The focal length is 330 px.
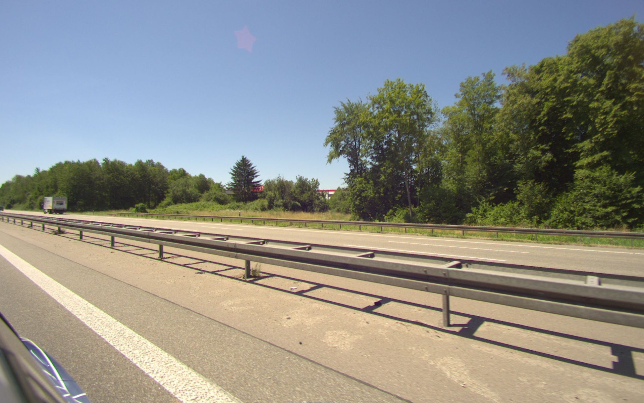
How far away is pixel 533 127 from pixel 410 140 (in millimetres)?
14457

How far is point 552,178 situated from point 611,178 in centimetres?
1005

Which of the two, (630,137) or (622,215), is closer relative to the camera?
(622,215)

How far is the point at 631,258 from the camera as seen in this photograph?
11596mm

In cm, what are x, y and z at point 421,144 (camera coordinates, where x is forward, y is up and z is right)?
(4159, 668, 1303)

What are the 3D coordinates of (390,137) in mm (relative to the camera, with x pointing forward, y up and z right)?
(48580, 8849, 10639)

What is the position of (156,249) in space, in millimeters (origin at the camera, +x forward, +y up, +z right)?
(11462, -1625, -5508)

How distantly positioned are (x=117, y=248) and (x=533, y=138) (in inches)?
1719

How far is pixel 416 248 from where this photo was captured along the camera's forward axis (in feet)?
44.5

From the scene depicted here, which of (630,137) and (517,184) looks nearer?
(630,137)

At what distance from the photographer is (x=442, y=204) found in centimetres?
3827

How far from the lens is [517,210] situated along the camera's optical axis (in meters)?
35.6

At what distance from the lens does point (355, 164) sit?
161 feet

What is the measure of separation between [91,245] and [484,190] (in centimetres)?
3913

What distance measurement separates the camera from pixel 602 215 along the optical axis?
28.9 metres

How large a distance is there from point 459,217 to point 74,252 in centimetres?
3589

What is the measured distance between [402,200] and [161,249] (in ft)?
127

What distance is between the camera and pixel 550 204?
34698 millimetres

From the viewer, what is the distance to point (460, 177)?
42.0 meters

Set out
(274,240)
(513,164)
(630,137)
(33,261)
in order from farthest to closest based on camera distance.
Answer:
(513,164) > (630,137) > (274,240) > (33,261)

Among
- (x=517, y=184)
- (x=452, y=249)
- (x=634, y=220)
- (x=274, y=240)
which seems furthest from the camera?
(x=517, y=184)

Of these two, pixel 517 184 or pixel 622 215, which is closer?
pixel 622 215

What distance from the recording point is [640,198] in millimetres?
28893
